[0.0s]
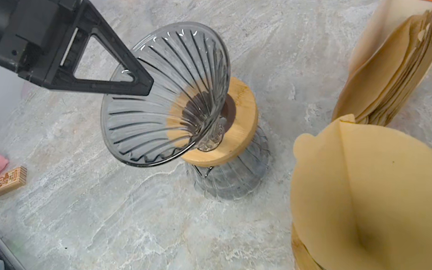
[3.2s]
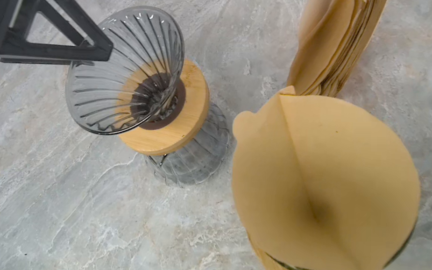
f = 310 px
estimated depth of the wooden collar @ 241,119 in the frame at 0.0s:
318 millimetres
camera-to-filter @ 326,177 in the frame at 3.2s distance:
217 millimetres
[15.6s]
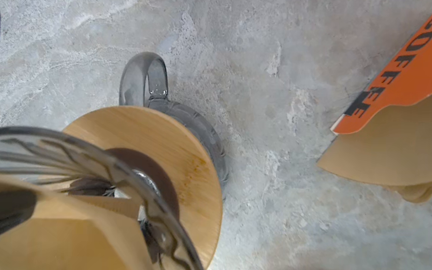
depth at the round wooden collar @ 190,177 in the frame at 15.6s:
155 millimetres
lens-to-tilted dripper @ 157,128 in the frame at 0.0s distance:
270 millimetres
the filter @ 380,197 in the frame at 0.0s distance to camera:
225 millimetres
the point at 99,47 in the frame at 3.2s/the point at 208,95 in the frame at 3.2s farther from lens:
the point at 208,95 in the frame at 3.2s
